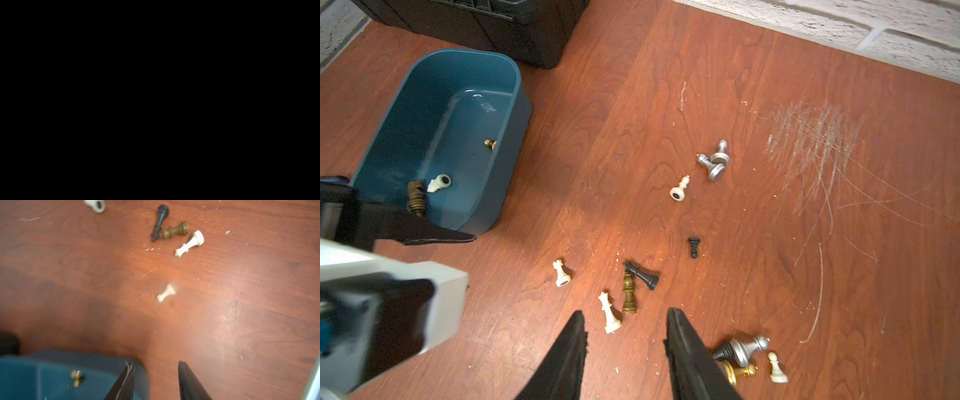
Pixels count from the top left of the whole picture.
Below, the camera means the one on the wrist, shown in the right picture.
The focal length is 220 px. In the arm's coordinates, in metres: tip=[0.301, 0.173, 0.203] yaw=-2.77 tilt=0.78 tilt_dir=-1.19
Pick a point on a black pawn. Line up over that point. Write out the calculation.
Black pawn: pixel (694, 248)
Going straight down, the gripper lands at: (632, 292)
Gap right in the picture ≈ 0.079 m
Gap up in the picture ≈ 0.051 m
Picture right, in the arm's axes = (cos(yaw), sin(yaw)) = (cos(-2.77), sin(-2.77)) = (-0.932, -0.363)
Picture up, in the arm's axes = (-sin(yaw), cos(yaw)) = (0.363, -0.932)
Move = gap right × picture right + gap up × picture up = 0.079 × (-0.932, -0.363) + 0.051 × (0.363, -0.932) = (-0.055, -0.076) m
New position = tip + move = (0.301, 0.173) + (-0.055, -0.076) = (0.246, 0.097) m
Length of the move = √((-0.055)² + (-0.076)²) = 0.094 m
Already lined up (within 0.02 m)? 0.094 ≥ 0.02, so no
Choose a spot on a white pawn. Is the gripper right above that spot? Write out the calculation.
White pawn: pixel (777, 366)
Going straight down, the gripper lands at: (632, 292)
Gap right in the picture ≈ 0.159 m
Gap up in the picture ≈ -0.069 m
Picture right, in the arm's axes = (cos(yaw), sin(yaw)) = (cos(-2.77), sin(-2.77)) = (-0.932, -0.363)
Picture up, in the arm's axes = (-sin(yaw), cos(yaw)) = (0.363, -0.932)
Move = gap right × picture right + gap up × picture up = 0.159 × (-0.932, -0.363) + (-0.069) × (0.363, -0.932) = (-0.173, 0.007) m
New position = tip + move = (0.301, 0.173) + (-0.173, 0.007) = (0.128, 0.180) m
Length of the move = √((-0.173)² + 0.007²) = 0.173 m
Lined up (within 0.02 m)? 0.173 ≥ 0.02, so no
